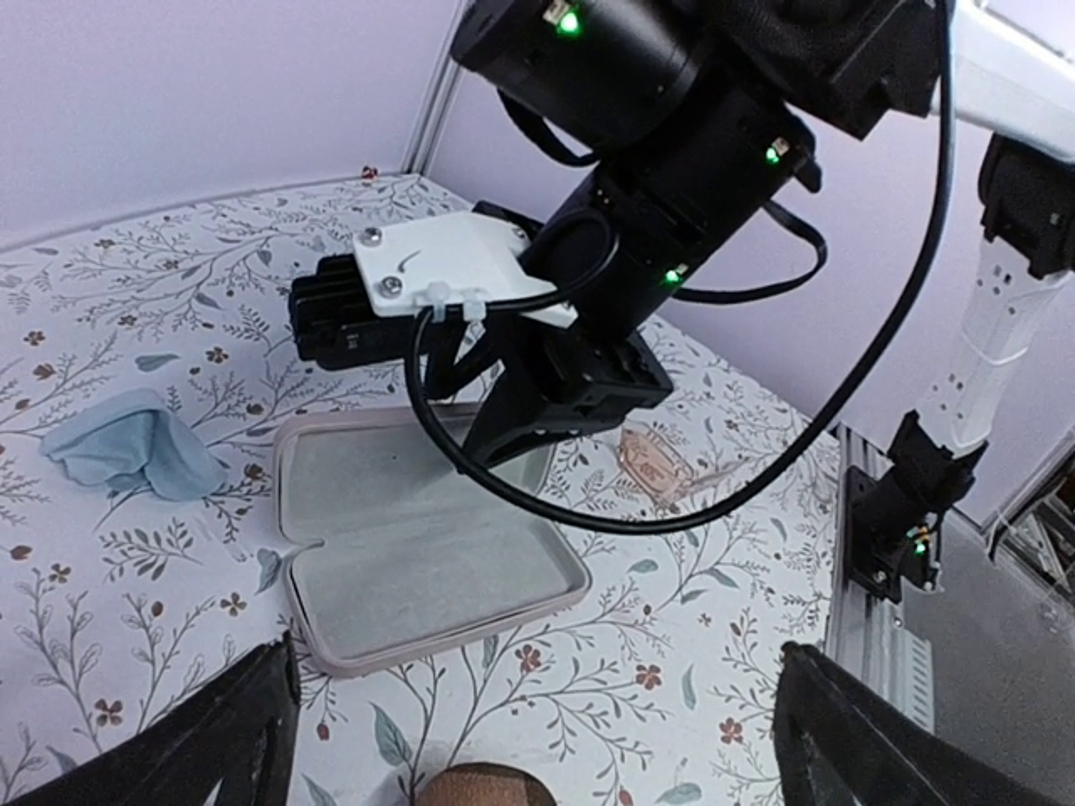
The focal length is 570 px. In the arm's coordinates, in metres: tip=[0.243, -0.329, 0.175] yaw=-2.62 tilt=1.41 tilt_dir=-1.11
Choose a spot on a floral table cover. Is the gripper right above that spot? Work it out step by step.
Floral table cover: pixel (632, 697)
Going straight down, the gripper lands: below the image
Error right in the image ≈ 0.127 m
Error up in the image ≈ 0.088 m
Image right, in the arm's axes = (cos(yaw), sin(yaw)) = (cos(-2.62), sin(-2.62)) = (-0.867, -0.498)
Image up, in the arm's axes = (-sin(yaw), cos(yaw)) = (0.498, -0.867)
Move = error right × image right + error up × image up = 0.127 × (-0.867, -0.498) + 0.088 × (0.498, -0.867) = (-0.066, -0.140) m
Goal = tip + move = (0.243, -0.329) + (-0.066, -0.140) = (0.177, -0.469) m
Distance to move = √((-0.066)² + (-0.140)²) = 0.155 m
Lined up (within 0.02 m)? 0.155 ≥ 0.02, so no
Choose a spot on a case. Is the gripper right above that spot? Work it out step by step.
Case: pixel (415, 566)
Going straight down, the gripper lands: below the image
Error right in the image ≈ -0.002 m
Error up in the image ≈ 0.143 m
Image right, in the arm's axes = (cos(yaw), sin(yaw)) = (cos(-2.62), sin(-2.62)) = (-0.867, -0.498)
Image up, in the arm's axes = (-sin(yaw), cos(yaw)) = (0.498, -0.867)
Move = error right × image right + error up × image up = -0.002 × (-0.867, -0.498) + 0.143 × (0.498, -0.867) = (0.073, -0.123) m
Goal = tip + move = (0.243, -0.329) + (0.073, -0.123) = (0.316, -0.452) m
Distance to move = √(0.073² + (-0.123)²) = 0.143 m
Lined up (within 0.02 m)? 0.143 ≥ 0.02, so no
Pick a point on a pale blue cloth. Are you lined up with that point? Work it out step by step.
Pale blue cloth: pixel (125, 444)
Going straight down, the gripper lands: below the image
Error right in the image ≈ -0.179 m
Error up in the image ≈ 0.149 m
Image right, in the arm's axes = (cos(yaw), sin(yaw)) = (cos(-2.62), sin(-2.62)) = (-0.867, -0.498)
Image up, in the arm's axes = (-sin(yaw), cos(yaw)) = (0.498, -0.867)
Move = error right × image right + error up × image up = -0.179 × (-0.867, -0.498) + 0.149 × (0.498, -0.867) = (0.229, -0.040) m
Goal = tip + move = (0.243, -0.329) + (0.229, -0.040) = (0.472, -0.369) m
Distance to move = √(0.229² + (-0.040)²) = 0.232 m
Lined up (within 0.02 m)? 0.232 ≥ 0.02, so no
